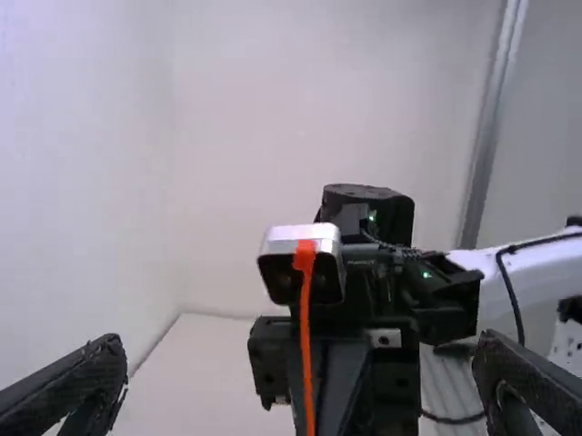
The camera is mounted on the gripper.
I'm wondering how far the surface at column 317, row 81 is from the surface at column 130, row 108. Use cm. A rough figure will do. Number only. 44
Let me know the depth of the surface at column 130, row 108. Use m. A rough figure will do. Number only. 0.77
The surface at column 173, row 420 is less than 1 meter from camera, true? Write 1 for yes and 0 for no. 1
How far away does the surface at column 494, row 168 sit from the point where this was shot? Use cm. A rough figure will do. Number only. 86
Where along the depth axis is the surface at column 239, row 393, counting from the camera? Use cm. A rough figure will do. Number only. 78
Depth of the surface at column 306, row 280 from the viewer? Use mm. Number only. 176
